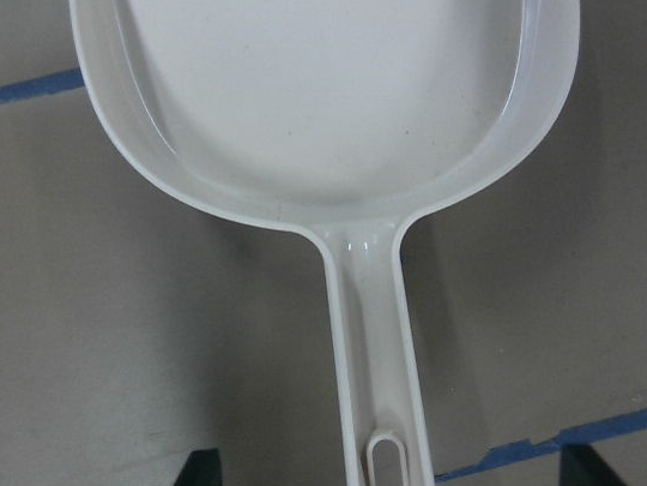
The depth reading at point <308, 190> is 0.282 m.
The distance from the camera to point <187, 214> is 0.287 m.
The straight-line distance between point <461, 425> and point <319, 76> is 0.192 m.
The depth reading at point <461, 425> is 0.279 m.
